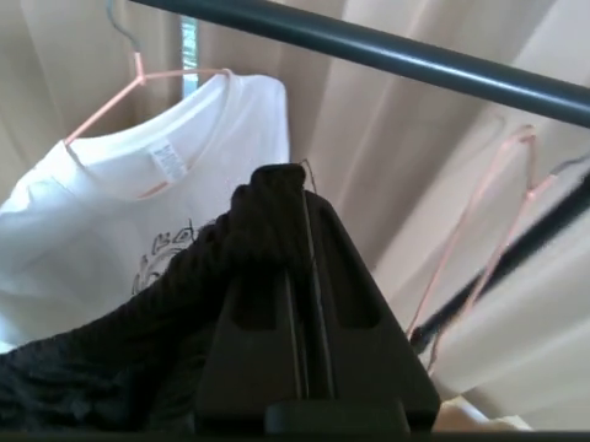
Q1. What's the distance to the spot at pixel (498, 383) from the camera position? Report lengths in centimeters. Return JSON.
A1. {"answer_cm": 110.5}

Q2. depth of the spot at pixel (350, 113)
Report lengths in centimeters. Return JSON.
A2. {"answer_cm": 55.4}

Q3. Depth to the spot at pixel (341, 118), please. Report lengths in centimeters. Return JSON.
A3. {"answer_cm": 55.2}

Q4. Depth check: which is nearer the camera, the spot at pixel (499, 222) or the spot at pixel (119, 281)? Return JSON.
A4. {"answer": "spot at pixel (119, 281)"}

